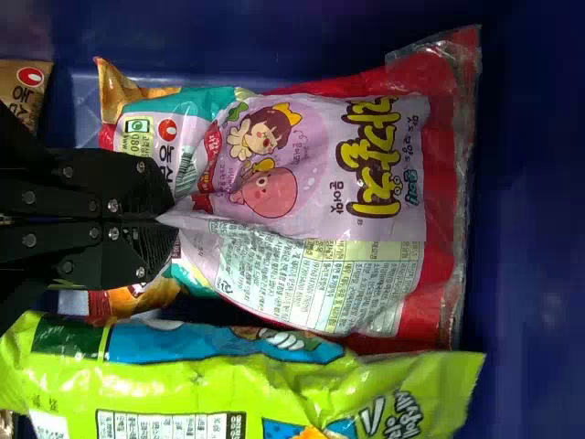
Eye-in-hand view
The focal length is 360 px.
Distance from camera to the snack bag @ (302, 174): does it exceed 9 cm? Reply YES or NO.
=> YES
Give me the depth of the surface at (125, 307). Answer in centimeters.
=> approx. 18.7 cm
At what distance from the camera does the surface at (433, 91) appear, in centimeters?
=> approx. 17.9 cm
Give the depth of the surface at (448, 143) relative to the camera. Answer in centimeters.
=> approx. 17.4 cm
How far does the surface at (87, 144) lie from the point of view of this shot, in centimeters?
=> approx. 24.5 cm
